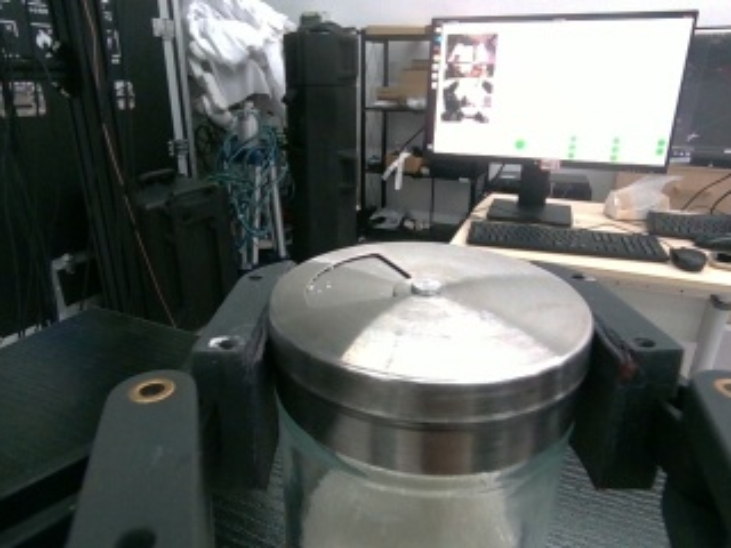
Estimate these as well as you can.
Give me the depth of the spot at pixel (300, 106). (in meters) About 2.247 m.
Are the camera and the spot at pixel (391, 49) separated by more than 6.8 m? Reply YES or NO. NO.
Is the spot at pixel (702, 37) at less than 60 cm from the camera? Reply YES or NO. NO.
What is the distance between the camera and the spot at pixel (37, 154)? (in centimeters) The camera is 172.7 cm from the spot at pixel (37, 154).
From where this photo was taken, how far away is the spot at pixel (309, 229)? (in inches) It's 94.3 in away.
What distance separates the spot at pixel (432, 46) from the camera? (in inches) 51.4 in from the camera.
